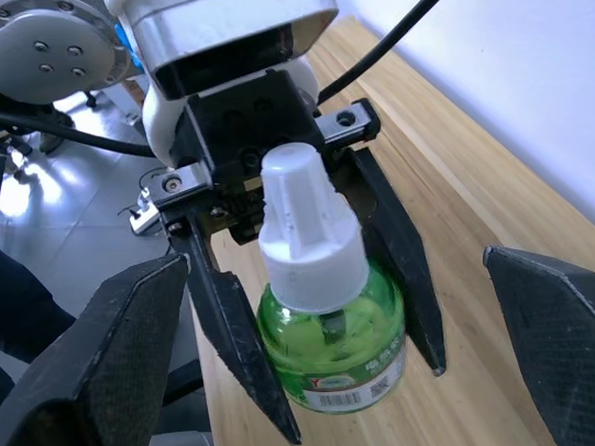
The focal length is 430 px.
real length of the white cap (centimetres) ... 4
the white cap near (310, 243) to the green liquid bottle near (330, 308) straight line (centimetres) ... 2
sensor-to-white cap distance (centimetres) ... 10
